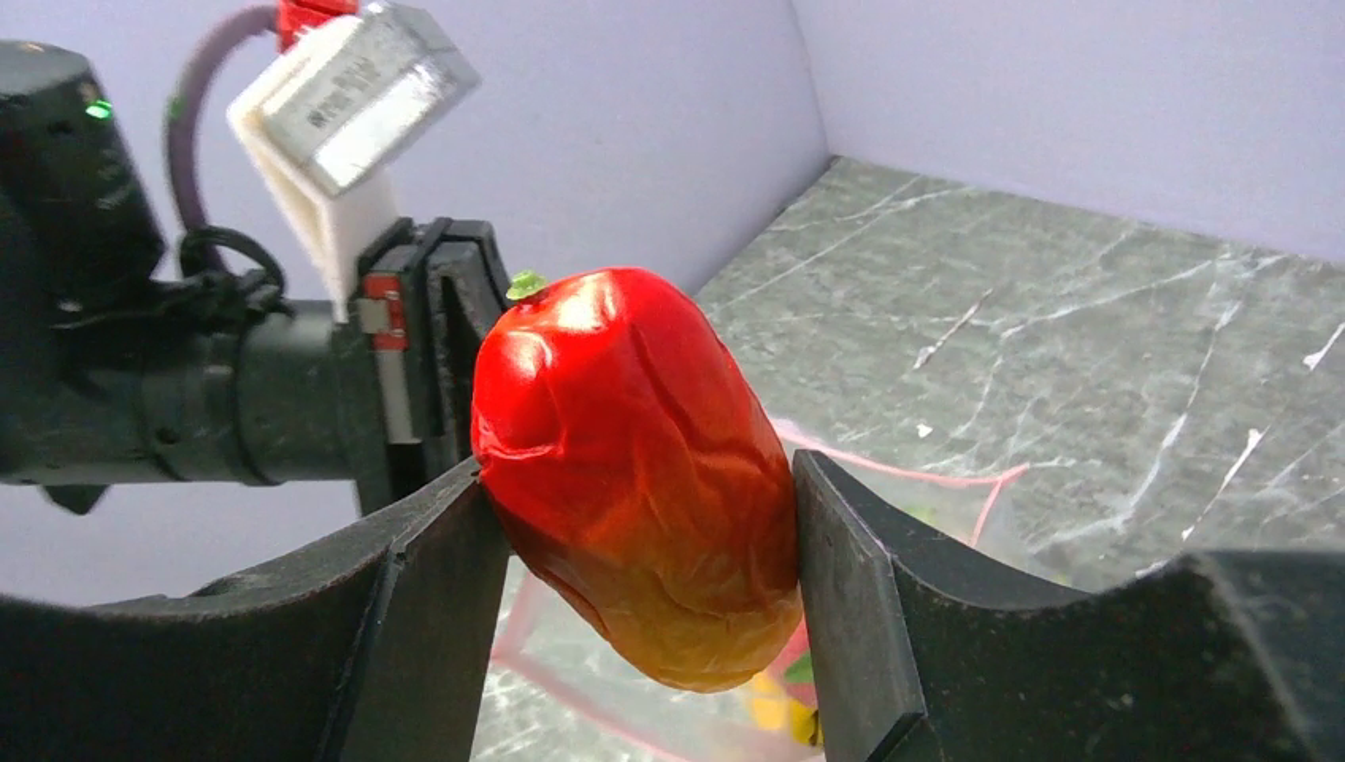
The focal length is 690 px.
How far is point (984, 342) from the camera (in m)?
0.574
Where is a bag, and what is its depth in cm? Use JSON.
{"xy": [749, 723], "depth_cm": 45.6}
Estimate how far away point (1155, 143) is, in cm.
53.7
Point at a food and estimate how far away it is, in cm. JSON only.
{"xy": [636, 480], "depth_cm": 11.1}
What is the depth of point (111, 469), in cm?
19.5
